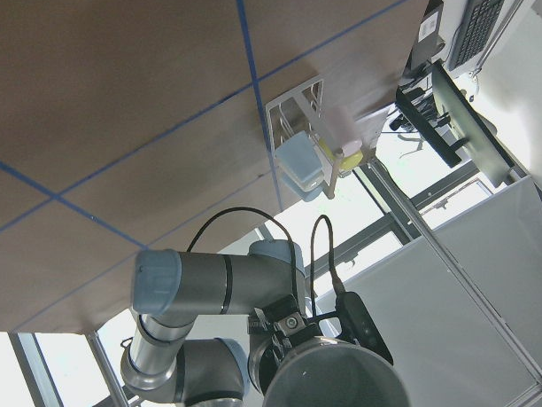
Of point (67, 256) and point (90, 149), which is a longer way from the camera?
point (67, 256)
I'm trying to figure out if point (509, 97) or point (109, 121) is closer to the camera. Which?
point (109, 121)
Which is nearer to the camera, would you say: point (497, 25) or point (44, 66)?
point (44, 66)
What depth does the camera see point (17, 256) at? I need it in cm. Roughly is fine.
~79 cm
